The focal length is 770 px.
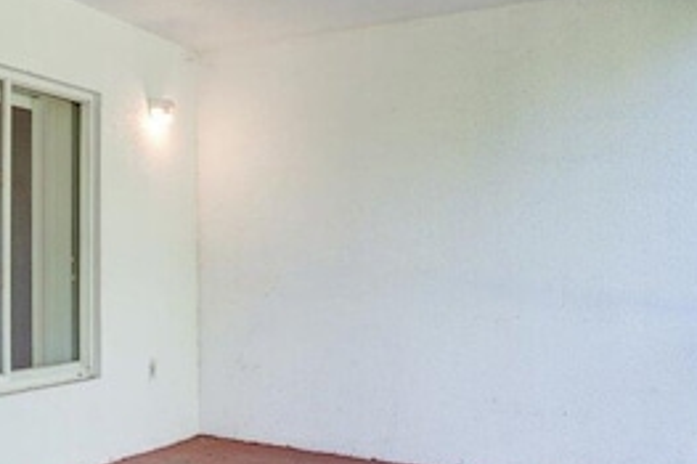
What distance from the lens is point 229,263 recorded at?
5588 mm

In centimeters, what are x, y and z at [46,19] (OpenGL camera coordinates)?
(-176, 123, -429)

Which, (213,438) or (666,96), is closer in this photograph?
(666,96)

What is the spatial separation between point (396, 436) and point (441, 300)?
93 cm

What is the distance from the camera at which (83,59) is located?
180 inches

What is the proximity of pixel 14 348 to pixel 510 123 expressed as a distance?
3.21m

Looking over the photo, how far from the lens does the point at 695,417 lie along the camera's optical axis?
14.9ft

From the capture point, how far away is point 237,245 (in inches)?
219

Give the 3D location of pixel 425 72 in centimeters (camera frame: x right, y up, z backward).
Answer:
(44, 100, -511)

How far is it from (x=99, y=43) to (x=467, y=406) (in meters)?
3.23

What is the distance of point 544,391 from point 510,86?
1.81 m

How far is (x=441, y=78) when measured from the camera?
5.07m

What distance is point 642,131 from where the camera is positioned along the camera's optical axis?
184 inches

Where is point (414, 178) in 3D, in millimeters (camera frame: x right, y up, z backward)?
(379, 330, -5112)

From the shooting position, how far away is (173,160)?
17.8 ft

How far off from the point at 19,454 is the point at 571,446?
10.3ft

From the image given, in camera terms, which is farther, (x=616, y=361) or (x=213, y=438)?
(x=213, y=438)

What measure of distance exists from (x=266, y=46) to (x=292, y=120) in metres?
0.59

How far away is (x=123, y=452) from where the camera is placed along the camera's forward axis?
4810 mm

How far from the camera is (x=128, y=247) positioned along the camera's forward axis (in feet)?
16.2
